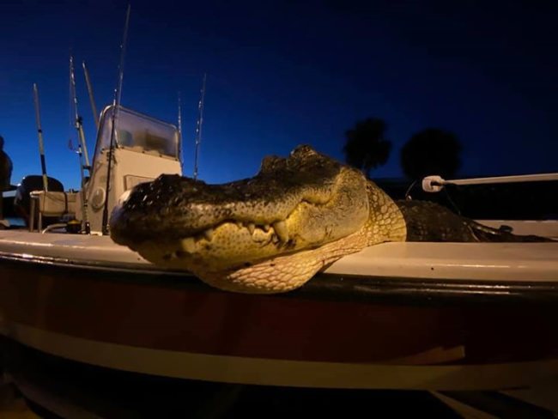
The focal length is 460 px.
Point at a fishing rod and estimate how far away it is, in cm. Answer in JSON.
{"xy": [80, 148], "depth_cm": 400.5}
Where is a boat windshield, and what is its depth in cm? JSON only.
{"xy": [138, 133], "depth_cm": 438.0}
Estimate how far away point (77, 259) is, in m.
2.355
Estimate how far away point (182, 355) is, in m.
2.320
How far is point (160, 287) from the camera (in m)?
2.235
